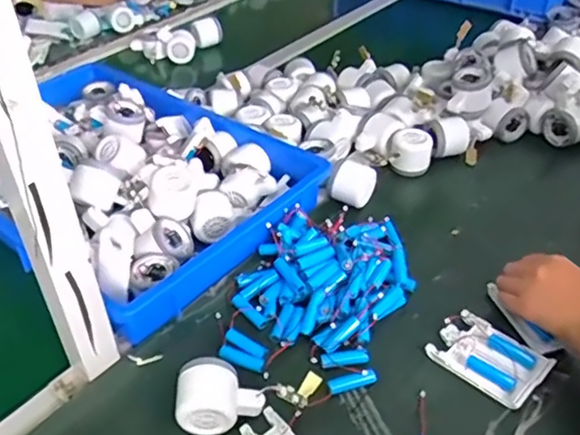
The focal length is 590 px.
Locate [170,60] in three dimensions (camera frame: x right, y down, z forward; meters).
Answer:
(-0.268, -0.353, 1.316)

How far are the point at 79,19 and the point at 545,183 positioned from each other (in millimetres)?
1126

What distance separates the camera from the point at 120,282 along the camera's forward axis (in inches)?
26.02

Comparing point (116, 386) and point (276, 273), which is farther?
point (276, 273)

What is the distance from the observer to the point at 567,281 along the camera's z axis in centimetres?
61.1

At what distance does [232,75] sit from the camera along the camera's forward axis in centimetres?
107.8

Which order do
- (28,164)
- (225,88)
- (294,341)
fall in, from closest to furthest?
(28,164)
(294,341)
(225,88)

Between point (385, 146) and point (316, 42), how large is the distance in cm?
42.6

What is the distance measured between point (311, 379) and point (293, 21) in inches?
63.97

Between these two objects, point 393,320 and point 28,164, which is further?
point 393,320

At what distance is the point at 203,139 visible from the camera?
87.1 cm

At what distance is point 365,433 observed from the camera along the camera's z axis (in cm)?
58.1

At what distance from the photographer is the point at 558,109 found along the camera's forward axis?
3.177 ft

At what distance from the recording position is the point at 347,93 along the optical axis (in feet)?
3.478

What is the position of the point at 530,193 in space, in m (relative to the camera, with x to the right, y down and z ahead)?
(0.351, -0.035, 0.890)

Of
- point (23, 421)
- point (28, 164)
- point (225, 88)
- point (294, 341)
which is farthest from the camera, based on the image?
point (225, 88)

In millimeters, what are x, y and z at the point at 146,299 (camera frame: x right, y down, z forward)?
(-157, 89, 637)

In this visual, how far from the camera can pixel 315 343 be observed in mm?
646

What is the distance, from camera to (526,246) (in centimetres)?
77.1

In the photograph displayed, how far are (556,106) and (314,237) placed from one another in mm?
494

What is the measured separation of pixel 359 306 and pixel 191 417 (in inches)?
9.15

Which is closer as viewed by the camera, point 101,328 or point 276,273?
point 101,328

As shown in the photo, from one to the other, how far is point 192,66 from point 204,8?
0.351 meters
